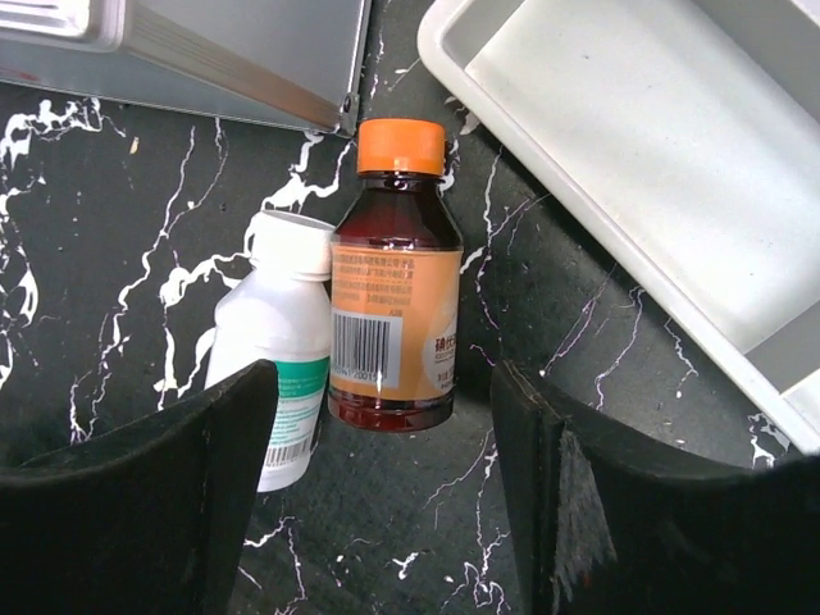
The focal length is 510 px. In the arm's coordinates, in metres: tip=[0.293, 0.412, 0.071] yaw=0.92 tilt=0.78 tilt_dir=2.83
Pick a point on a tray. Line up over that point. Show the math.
Tray: at (679, 150)
Spot straight below the gripper: (392, 362)
Offset right in the image ≈ 0.084 m
Offset up in the image ≈ 0.068 m
Image right, in the arm's axes = (cos(yaw), sin(yaw)) = (cos(0.92), sin(0.92)) = (0.606, 0.796)
Image up, in the arm's axes = (-sin(yaw), cos(yaw)) = (-0.796, 0.606)
Move = offset right × image right + offset up × image up = 0.084 × (0.606, 0.796) + 0.068 × (-0.796, 0.606) = (-0.003, 0.108) m
Target = tip + move = (0.293, 0.412) + (-0.003, 0.108) = (0.290, 0.520) m
Length of the move = √((-0.003)² + 0.108²) = 0.108 m
Already lined up (within 0.02 m)? 0.108 ≥ 0.02, so no
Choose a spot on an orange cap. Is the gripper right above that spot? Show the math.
Orange cap: at (391, 144)
Spot straight below the gripper: (392, 362)
Offset right in the image ≈ -0.003 m
Offset up in the image ≈ 0.067 m
Image right, in the arm's axes = (cos(yaw), sin(yaw)) = (cos(0.92), sin(0.92)) = (0.606, 0.796)
Image up, in the arm's axes = (-sin(yaw), cos(yaw)) = (-0.796, 0.606)
Move = offset right × image right + offset up × image up = -0.003 × (0.606, 0.796) + 0.067 × (-0.796, 0.606) = (-0.055, 0.038) m
Target = tip + move = (0.293, 0.412) + (-0.055, 0.038) = (0.238, 0.450) m
Length of the move = √((-0.055)² + 0.038²) = 0.067 m
Lined up (within 0.02 m)? 0.067 ≥ 0.02, so no
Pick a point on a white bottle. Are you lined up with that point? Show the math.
White bottle: at (274, 317)
Spot straight below the gripper: (392, 362)
Offset right in the image ≈ -0.043 m
Offset up in the image ≈ 0.011 m
Image right, in the arm's axes = (cos(yaw), sin(yaw)) = (cos(0.92), sin(0.92)) = (0.606, 0.796)
Image up, in the arm's axes = (-sin(yaw), cos(yaw)) = (-0.796, 0.606)
Move = offset right × image right + offset up × image up = -0.043 × (0.606, 0.796) + 0.011 × (-0.796, 0.606) = (-0.035, -0.028) m
Target = tip + move = (0.293, 0.412) + (-0.035, -0.028) = (0.258, 0.384) m
Length of the move = √((-0.035)² + (-0.028)²) = 0.045 m
Lined up (within 0.02 m)? 0.045 ≥ 0.02, so no
